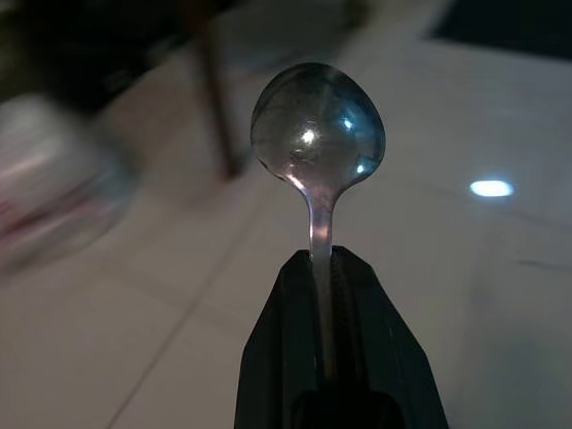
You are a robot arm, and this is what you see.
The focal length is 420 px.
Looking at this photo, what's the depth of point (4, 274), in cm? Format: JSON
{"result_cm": 96.2}
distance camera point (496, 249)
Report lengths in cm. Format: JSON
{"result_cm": 93.3}
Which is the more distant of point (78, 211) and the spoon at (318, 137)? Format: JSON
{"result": "point (78, 211)"}
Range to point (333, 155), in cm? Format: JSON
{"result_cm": 12.3}
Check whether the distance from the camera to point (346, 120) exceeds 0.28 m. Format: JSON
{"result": false}
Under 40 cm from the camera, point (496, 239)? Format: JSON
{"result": false}
